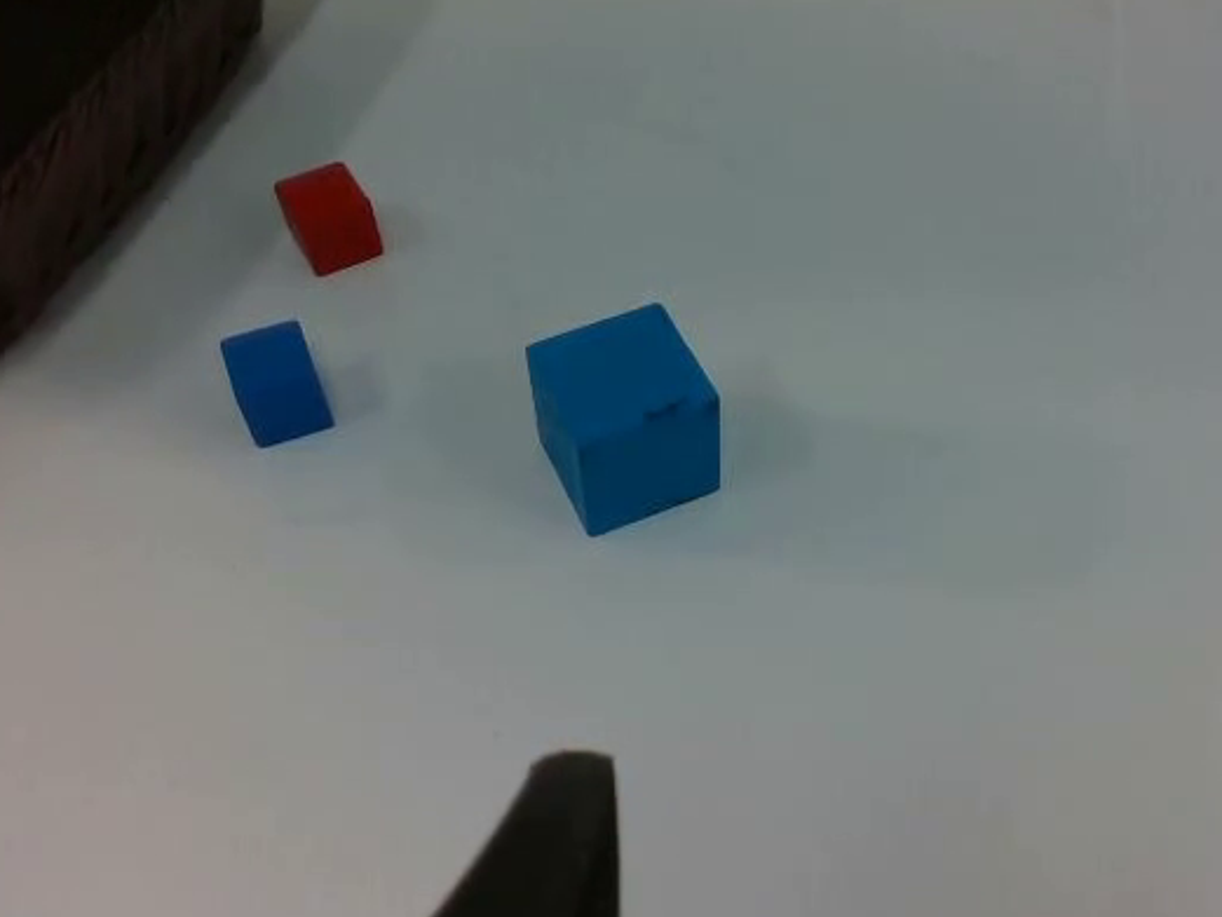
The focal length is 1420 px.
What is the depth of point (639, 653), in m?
0.453
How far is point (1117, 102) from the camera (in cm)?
63.5
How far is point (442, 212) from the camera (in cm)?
59.6
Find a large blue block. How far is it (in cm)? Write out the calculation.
Position in the image: (622, 420)
Endpoints: (593, 322), (663, 511)
Span in pixels = sqrt((663 - 593)^2 + (511 - 322)^2) = 202 px
Actual span ≈ 6.9 cm
Depth = focal length * actual span / span in pixels = 1420 * 6.9 / 202 = 48.5 cm
